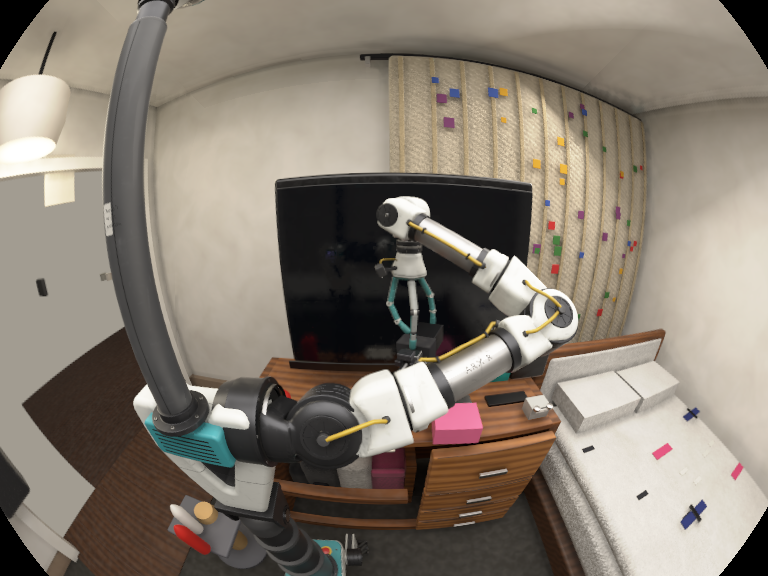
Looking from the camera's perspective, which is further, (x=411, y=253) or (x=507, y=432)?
(x=507, y=432)

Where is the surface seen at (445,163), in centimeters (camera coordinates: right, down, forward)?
(35.5, -71.8, 139.4)

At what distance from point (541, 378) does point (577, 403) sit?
26.8 cm

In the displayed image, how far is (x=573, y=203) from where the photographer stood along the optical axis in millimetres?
1434

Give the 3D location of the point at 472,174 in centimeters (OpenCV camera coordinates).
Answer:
(52.0, -66.7, 141.0)

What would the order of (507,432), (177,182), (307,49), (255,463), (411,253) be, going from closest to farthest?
(255,463)
(411,253)
(507,432)
(307,49)
(177,182)

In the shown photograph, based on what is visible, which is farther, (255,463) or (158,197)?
(158,197)

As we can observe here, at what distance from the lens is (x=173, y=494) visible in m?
0.98

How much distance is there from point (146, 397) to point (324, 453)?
0.28 metres

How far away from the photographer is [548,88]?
1.18m

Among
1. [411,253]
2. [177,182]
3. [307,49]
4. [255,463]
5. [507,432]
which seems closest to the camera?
[255,463]

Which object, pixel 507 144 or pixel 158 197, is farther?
pixel 158 197

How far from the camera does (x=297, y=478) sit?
1.17m

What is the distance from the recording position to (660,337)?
3.995 ft

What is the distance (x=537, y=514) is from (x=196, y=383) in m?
3.00

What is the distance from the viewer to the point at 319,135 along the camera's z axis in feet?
4.92

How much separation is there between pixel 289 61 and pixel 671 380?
136.74 inches

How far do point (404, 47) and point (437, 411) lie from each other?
6.363 feet

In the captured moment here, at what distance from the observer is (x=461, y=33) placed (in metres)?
1.00

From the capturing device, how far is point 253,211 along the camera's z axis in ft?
5.43

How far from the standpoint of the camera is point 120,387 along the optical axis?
178.0 centimetres

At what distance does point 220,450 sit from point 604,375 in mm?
1935

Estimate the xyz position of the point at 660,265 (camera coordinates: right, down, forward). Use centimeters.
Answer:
(227.4, -18.5, 133.5)
